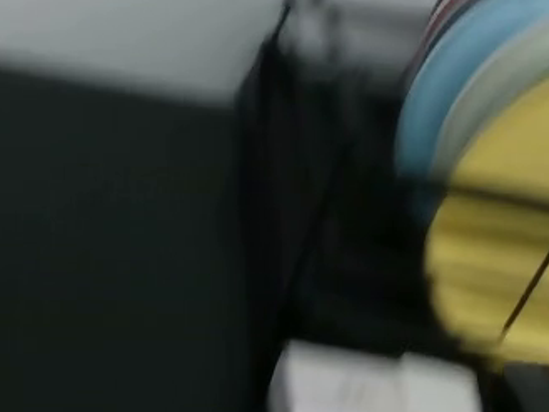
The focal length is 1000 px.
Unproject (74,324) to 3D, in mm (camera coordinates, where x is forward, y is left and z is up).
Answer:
(485, 97, -58)

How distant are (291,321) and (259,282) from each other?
0.158 ft

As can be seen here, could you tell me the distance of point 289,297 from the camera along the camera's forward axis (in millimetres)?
504

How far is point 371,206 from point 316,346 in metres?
0.119

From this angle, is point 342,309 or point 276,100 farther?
point 276,100

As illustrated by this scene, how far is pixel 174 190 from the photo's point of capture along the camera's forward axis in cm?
60.6

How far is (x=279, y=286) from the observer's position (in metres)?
0.522

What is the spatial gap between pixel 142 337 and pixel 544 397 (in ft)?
1.319

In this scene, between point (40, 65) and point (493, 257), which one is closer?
point (493, 257)

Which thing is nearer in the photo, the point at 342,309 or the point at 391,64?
the point at 342,309

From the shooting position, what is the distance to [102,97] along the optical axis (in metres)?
0.672

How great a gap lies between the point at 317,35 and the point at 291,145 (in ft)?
0.332

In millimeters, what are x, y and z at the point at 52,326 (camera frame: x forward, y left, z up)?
(480, 107, -58)

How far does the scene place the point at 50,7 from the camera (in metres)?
0.661

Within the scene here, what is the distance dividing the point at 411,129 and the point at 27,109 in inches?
9.66

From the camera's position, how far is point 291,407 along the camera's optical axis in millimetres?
446

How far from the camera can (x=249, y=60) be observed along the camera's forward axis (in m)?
0.698

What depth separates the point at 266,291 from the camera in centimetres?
53.4

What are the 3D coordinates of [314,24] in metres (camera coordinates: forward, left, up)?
(0.685, -0.027, 0.123)

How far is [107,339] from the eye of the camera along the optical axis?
0.484 m

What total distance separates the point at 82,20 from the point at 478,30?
27.5 centimetres
